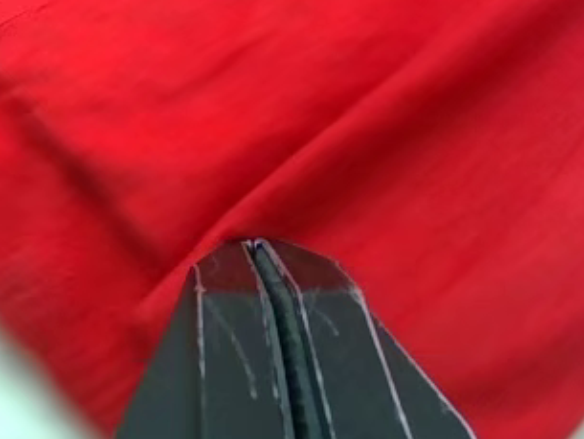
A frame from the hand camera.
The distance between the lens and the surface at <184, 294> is 76 millimeters.
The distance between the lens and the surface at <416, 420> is 65 millimeters.
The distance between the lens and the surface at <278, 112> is 103 millimeters.
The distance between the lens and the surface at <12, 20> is 110 millimeters.
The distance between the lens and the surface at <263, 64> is 106 millimeters.
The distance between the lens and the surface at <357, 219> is 101 millimeters.
